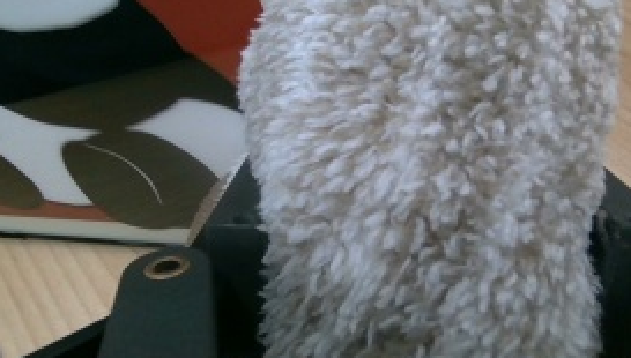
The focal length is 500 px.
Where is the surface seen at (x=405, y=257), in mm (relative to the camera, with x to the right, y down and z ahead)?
(12, 10, 65)

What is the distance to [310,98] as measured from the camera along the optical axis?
0.233ft

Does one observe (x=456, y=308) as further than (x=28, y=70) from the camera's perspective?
No

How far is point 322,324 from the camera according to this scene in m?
0.069

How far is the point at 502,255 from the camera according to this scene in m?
0.064

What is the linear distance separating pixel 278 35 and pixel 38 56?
0.248 feet

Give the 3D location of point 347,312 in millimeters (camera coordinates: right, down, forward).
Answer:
(4, 18, 67)

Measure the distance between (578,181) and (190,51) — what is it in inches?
3.23

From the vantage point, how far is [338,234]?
6.8cm

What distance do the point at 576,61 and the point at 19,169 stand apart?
6.31 inches

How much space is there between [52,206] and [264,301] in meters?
0.130

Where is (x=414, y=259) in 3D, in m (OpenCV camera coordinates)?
(0.013, 0.010, 0.065)

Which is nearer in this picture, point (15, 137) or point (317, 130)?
point (317, 130)

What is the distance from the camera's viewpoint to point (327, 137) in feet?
0.227

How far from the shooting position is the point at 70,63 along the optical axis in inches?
4.78

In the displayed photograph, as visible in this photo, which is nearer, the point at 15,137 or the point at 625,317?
the point at 625,317

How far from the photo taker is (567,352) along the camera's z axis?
65 millimetres

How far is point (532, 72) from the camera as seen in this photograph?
0.214ft

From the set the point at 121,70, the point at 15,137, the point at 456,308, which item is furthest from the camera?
the point at 15,137

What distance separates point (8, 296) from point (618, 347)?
206 millimetres

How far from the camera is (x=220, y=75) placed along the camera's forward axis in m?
0.114

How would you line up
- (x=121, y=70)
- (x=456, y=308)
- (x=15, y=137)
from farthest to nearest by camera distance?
(x=15, y=137) > (x=121, y=70) > (x=456, y=308)

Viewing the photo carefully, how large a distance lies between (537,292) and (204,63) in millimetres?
82
